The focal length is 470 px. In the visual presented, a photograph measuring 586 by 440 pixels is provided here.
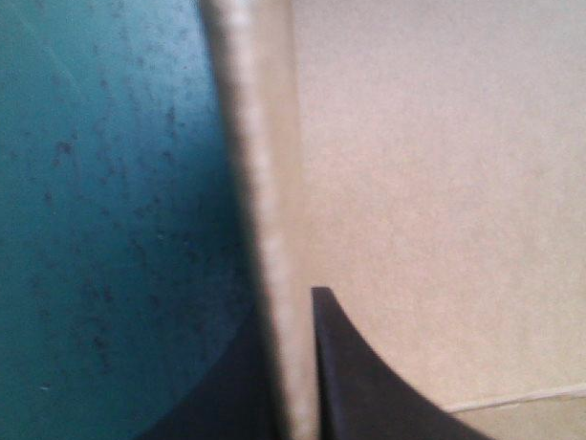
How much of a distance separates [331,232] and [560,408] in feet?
0.452

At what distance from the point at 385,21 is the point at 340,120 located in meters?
0.042

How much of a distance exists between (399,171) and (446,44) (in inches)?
2.14

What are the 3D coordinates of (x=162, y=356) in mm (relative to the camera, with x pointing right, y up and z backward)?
(-53, -55, -195)

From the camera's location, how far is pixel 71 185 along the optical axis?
0.178m

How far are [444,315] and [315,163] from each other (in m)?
0.089

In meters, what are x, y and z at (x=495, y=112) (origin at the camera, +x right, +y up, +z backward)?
(0.085, 0.045, -0.199)

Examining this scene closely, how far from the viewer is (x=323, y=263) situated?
20.0 cm

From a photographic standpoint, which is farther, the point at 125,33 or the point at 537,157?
the point at 537,157

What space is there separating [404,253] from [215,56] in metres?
0.112

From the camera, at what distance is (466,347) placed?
0.706ft

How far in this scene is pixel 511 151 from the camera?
0.667 feet

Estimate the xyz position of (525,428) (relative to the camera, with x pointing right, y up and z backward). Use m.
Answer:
(0.107, -0.096, -0.224)

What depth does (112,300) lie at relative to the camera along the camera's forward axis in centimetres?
18.8

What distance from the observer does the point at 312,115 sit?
18.9 centimetres

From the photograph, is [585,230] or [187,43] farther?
[585,230]

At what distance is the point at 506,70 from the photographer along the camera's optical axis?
19.6 cm

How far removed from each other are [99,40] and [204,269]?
94 mm

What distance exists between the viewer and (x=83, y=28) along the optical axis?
6.68 inches

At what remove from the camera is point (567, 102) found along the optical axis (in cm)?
20.1
